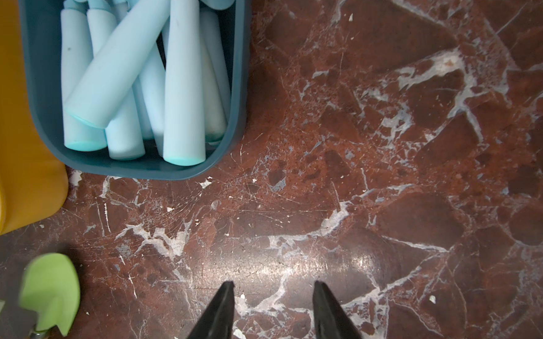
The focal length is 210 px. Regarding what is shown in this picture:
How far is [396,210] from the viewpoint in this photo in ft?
0.629

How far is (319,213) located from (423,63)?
15.2 cm

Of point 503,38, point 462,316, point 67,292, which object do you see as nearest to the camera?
point 503,38

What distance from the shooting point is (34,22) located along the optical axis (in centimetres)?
15.9

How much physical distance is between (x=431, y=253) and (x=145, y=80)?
11.28 inches

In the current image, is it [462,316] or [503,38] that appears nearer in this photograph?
[503,38]

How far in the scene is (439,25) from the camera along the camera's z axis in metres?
0.171

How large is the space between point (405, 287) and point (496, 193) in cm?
11.1

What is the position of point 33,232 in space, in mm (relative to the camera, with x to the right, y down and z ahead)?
(-294, 72, 257)

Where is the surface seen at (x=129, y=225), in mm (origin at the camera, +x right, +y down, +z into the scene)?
(-161, 60, 236)

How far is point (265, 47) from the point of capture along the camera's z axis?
19.3 cm

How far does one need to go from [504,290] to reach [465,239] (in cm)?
5.7

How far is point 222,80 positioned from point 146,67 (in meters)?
0.058

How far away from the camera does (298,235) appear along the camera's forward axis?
0.682ft

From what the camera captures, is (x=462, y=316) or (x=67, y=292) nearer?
(x=462, y=316)

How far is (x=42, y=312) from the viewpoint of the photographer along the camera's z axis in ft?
0.830

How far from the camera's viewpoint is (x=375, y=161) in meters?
0.190

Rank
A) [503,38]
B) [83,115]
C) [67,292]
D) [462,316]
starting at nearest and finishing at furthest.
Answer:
[83,115]
[503,38]
[462,316]
[67,292]

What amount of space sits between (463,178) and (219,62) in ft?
0.752

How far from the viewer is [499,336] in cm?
19.0

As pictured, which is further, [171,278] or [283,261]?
[171,278]

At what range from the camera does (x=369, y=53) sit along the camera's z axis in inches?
7.13

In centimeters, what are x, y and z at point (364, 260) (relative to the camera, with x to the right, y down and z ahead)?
(9.0, 8.3, 20.1)
